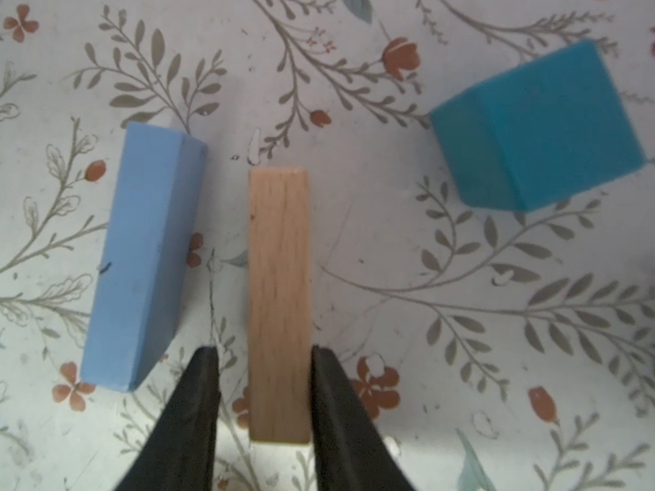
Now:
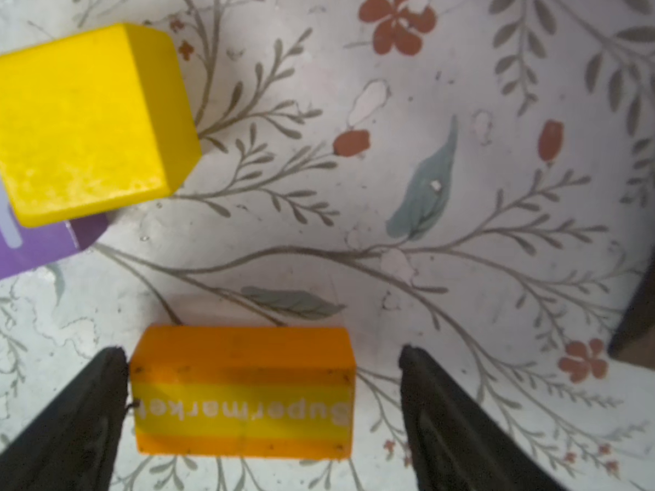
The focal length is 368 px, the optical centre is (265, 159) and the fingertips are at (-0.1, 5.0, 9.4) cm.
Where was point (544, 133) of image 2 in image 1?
[534, 401]
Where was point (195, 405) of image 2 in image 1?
out of view
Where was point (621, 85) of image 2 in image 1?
[561, 333]
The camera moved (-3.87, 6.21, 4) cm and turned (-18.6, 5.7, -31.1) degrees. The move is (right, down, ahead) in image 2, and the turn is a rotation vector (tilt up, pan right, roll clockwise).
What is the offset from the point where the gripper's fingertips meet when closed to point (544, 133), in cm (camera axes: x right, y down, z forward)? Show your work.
Match in image 1: (534, 401)
Lens distortion: small
With the camera's turn undone = (534, 401) rotated by (18.6, -5.7, 31.1) degrees = (345, 323)
Disparity in x = 345 - 544 = -199 px
Pixels from centre = 345 - 265 = 80 px
Depth = (focal length * move right - pixels from centre * move ahead) / disparity = (368 * (-3.87) - 80 * 4) / (-199) = (-1424.16 - 320) / (-199) = -1744.16 / (-199) = 8.8 cm
Right of the camera = (x - centre x) * depth / focal length = (544 - 265) * 8.8 / 368 = 6.7 cm
Down from the camera = (y - centre y) * depth / focal length = (133 - 159) * 8.8 / 368 = -0.6 cm
From the fingertips = (right, down, depth) - fingertips = (6.7, -0.6, 8.8) - (-0.1, 5.0, 9.4) = (6.8, -5.6, -0.6) cm
Between the fingers? no
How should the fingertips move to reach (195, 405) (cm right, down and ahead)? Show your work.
Match in image 1: out of view, so can't triangulate
Depth by eye ~ 9.4 cm
Right of the camera ~ -1.8 cm
Down from the camera ~ 5.9 cm
From the fingertips = (right, down, depth) - fingertips = (-1.8, 5.9, 9.4) - (-0.1, 5.0, 9.4) = (-1.7, 0.9, 0.0) cm
Between the fingers? yes
